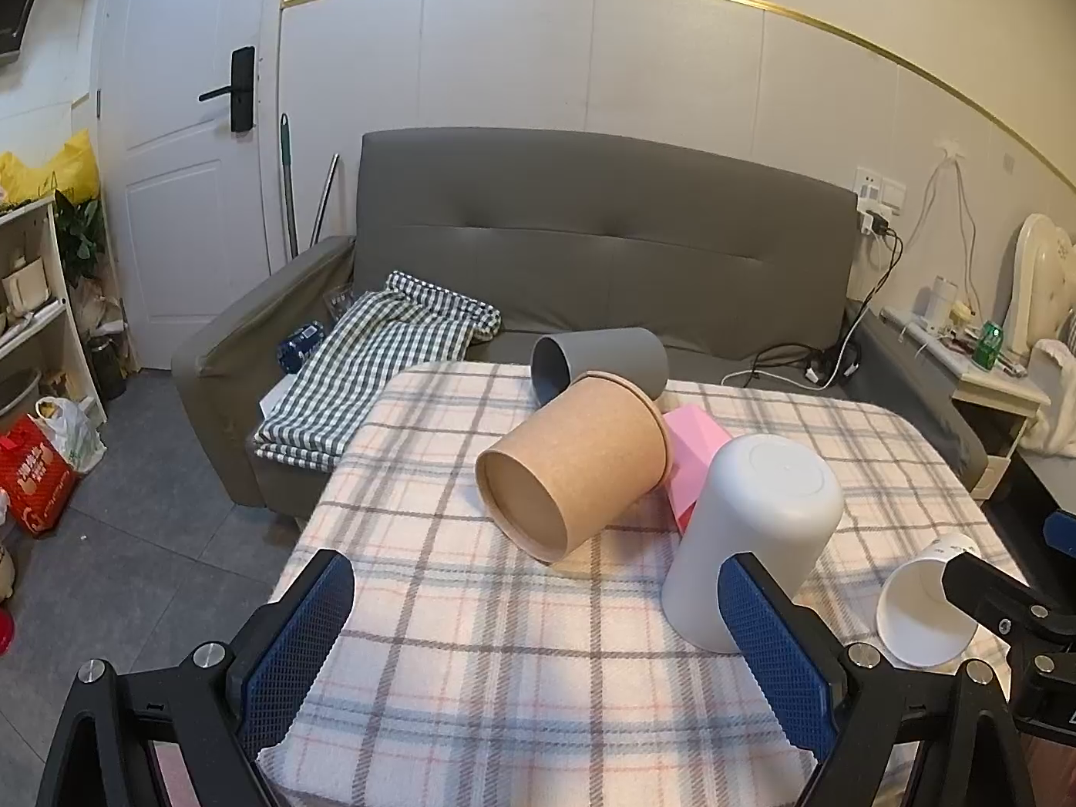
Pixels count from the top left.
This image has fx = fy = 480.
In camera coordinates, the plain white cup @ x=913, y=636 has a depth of 8.3 inches.
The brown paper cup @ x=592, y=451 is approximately 2.9 inches in width.
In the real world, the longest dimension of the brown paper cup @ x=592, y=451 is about 4.6 inches.
